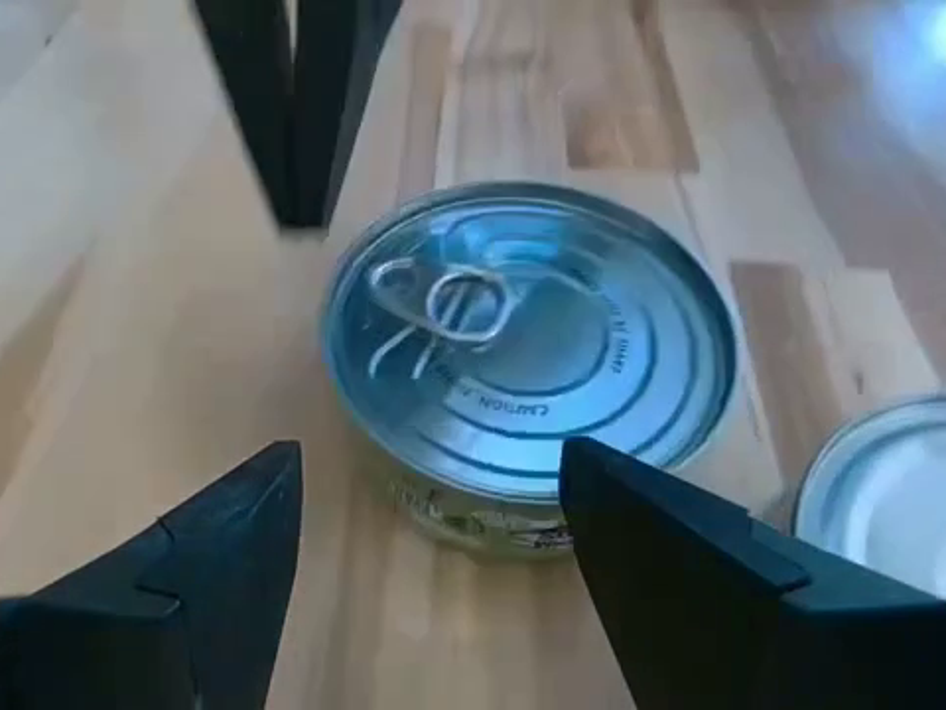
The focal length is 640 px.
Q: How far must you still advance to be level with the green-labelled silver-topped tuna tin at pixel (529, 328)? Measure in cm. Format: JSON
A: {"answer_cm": 4.1}
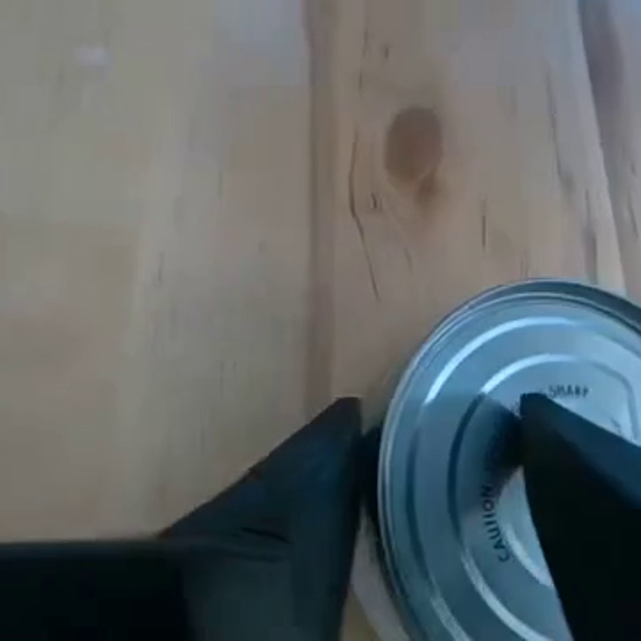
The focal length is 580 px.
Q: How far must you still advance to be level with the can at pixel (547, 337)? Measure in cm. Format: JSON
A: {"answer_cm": 0.6}
